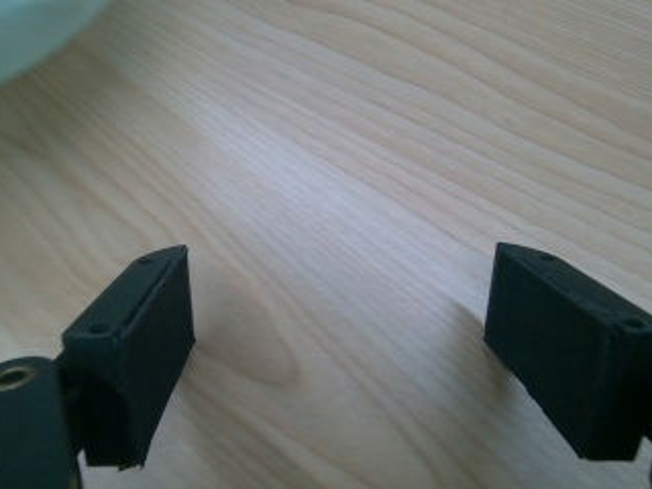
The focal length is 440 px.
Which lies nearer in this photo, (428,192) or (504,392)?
(504,392)

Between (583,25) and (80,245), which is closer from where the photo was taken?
(80,245)

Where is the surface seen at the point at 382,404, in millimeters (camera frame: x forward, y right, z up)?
(99, 12, -36)

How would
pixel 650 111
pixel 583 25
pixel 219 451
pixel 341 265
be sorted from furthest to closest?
1. pixel 583 25
2. pixel 650 111
3. pixel 341 265
4. pixel 219 451

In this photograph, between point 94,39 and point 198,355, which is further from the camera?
point 94,39

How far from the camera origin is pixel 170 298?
3.08 inches

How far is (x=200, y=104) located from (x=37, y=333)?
3.35 inches

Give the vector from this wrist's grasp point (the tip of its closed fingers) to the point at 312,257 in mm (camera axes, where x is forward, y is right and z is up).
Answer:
(5, -6, 3)

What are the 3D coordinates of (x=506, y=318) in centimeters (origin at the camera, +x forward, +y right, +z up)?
(8.6, 3.4, -1.4)

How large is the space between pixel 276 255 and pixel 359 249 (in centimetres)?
2.2

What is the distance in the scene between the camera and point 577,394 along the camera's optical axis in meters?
0.068

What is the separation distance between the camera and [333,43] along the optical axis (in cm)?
16.2

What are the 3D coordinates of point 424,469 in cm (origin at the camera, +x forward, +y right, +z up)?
(9.3, 2.0, -4.7)

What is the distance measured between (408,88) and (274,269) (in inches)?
3.16

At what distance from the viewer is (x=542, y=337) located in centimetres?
7.6

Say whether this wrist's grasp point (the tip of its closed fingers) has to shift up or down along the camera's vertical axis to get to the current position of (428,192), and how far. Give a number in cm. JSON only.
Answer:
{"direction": "up", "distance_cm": 2.1}

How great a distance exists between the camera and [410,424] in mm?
97

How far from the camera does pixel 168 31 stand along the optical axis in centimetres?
16.4

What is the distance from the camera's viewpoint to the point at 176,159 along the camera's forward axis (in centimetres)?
13.4

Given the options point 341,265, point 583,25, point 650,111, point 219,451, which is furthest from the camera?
point 583,25

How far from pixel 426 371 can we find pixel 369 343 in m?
0.014

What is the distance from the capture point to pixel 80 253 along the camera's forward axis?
11.7 cm

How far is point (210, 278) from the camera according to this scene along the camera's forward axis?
11.4cm

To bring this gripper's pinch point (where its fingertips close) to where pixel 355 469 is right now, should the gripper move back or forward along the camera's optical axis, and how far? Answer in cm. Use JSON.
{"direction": "back", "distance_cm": 2.0}

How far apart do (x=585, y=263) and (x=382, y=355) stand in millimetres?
60

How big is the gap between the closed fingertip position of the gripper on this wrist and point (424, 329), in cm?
2.5

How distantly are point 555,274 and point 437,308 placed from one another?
0.122ft
